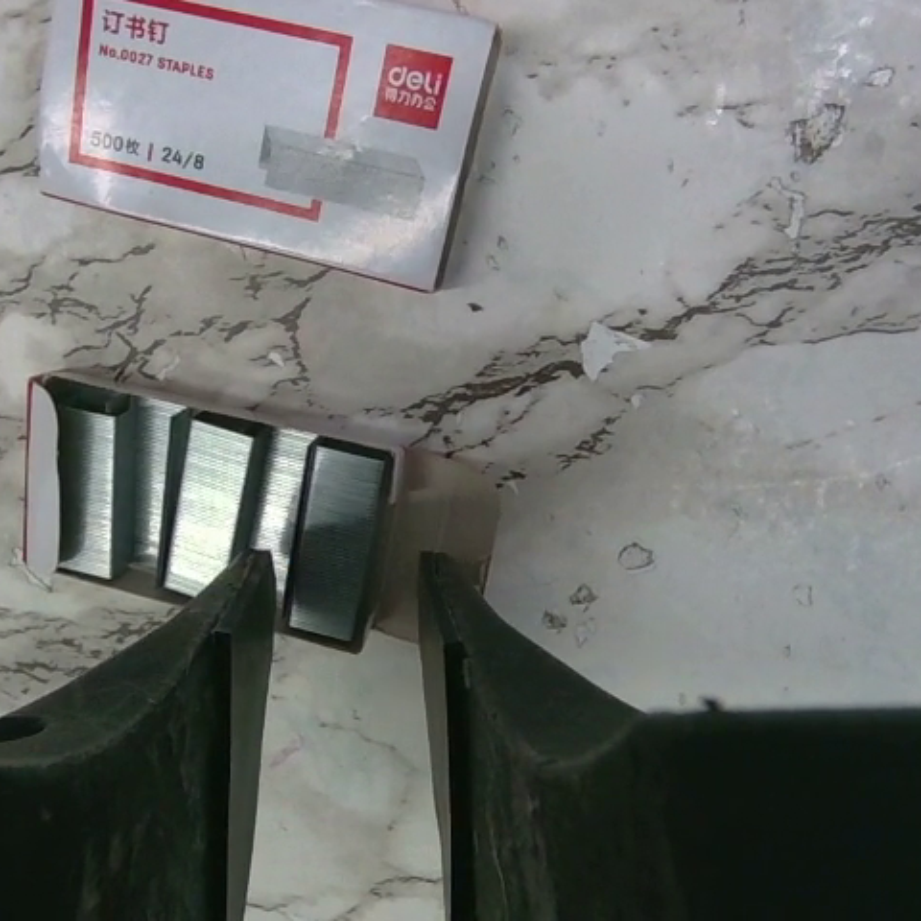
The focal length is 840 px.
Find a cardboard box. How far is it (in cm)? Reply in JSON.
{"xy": [258, 123], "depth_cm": 12.7}
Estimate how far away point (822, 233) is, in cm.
12.4
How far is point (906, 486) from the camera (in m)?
0.133
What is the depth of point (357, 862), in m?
0.181
